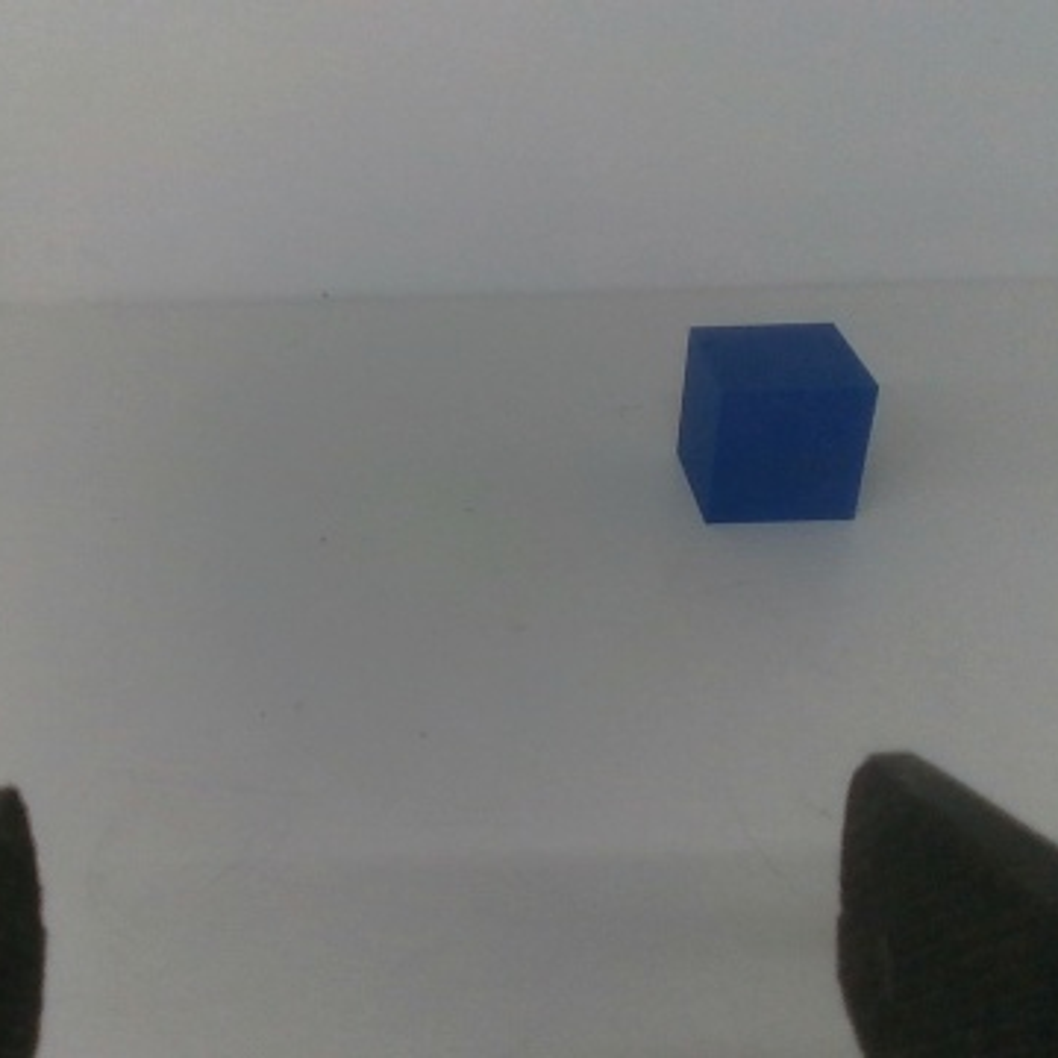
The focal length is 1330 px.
Input: Grasp planning: width of the blue cube?
A: 6.5 cm B: 10.7 cm
Output: A
